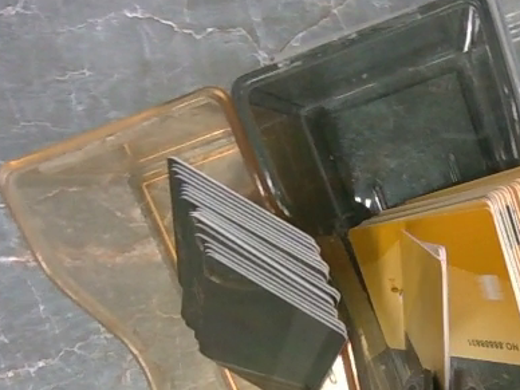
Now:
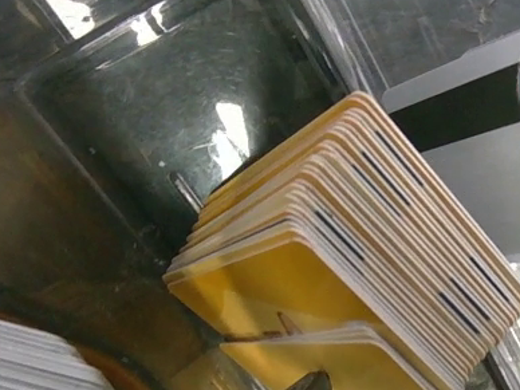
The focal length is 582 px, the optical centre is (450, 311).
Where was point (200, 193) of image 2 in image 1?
[388, 201]
